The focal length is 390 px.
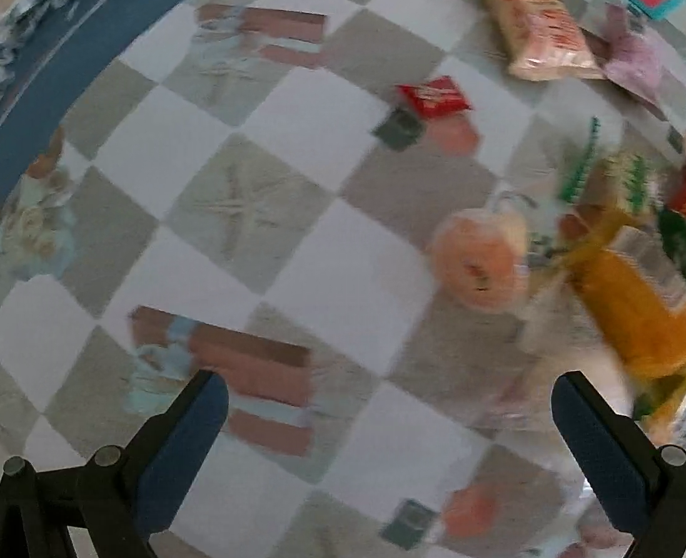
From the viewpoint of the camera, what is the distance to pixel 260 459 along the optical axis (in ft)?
0.518

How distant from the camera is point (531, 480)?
0.164 m

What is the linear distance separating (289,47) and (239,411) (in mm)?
198

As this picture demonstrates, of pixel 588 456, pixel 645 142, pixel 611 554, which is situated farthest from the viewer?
pixel 645 142

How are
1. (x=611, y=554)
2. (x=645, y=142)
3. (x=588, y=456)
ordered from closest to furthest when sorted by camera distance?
(x=588, y=456)
(x=611, y=554)
(x=645, y=142)

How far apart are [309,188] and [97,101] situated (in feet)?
0.500

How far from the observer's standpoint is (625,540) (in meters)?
0.157

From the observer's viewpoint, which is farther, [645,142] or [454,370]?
[645,142]

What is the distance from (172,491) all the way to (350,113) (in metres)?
0.186

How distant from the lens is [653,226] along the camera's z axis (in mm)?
180

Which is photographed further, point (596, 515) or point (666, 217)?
point (666, 217)

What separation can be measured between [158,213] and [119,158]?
0.151ft

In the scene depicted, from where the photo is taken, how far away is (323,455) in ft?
0.527

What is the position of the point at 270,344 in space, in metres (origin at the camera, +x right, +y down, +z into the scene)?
(-0.033, 0.030, 0.170)

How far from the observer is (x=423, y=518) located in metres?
0.156

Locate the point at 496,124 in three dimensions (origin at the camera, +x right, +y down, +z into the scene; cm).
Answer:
(8.7, -8.9, 19.6)

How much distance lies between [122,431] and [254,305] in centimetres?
9.4

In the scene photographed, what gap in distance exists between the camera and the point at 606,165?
0.178m

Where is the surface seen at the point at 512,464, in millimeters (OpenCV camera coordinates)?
(83, 96, 165)

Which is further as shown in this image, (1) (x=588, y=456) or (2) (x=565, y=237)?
(2) (x=565, y=237)

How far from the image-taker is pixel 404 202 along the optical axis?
185 millimetres

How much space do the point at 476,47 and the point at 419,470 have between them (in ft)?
0.819

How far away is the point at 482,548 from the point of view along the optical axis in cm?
15.4
